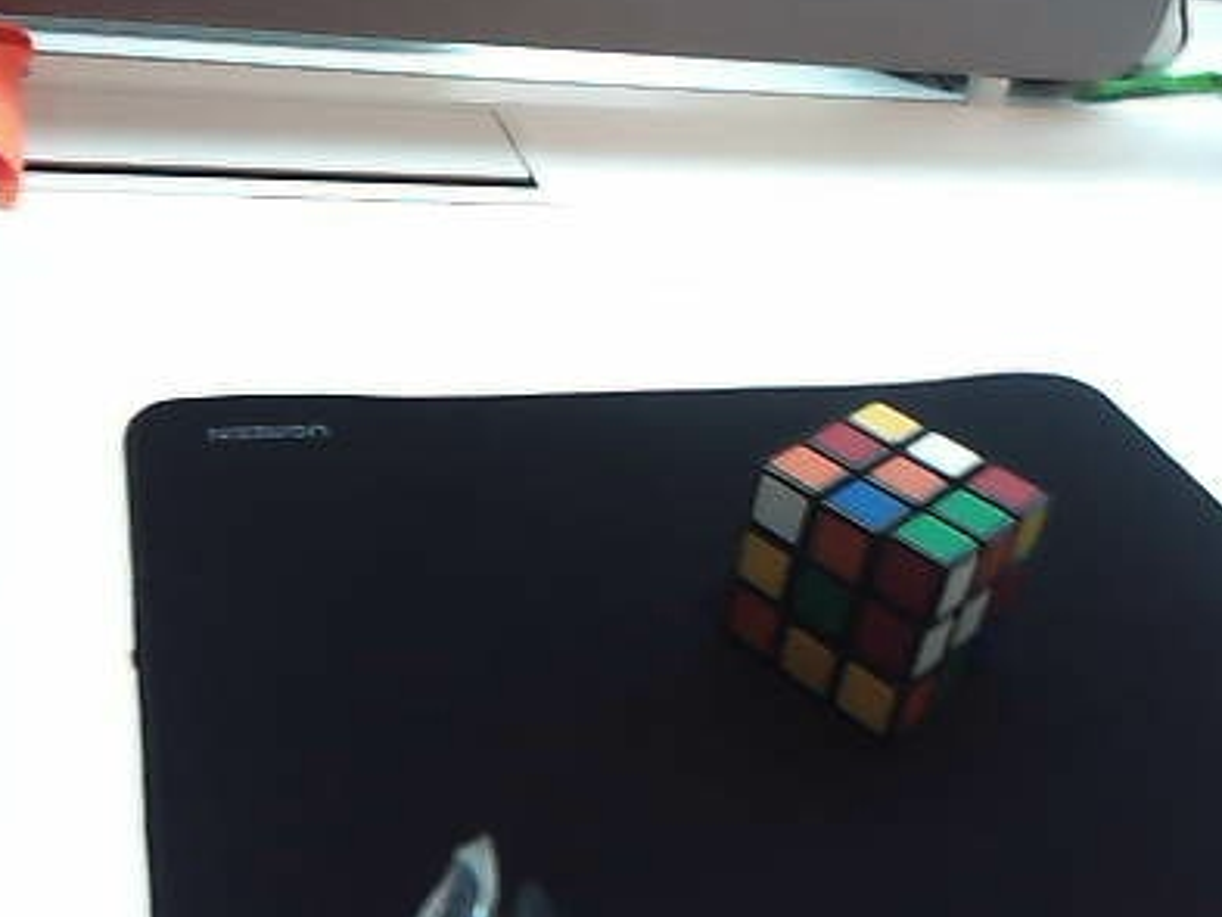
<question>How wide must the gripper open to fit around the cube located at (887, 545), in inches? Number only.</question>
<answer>2.9</answer>
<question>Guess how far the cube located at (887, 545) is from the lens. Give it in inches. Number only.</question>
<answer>13.7</answer>
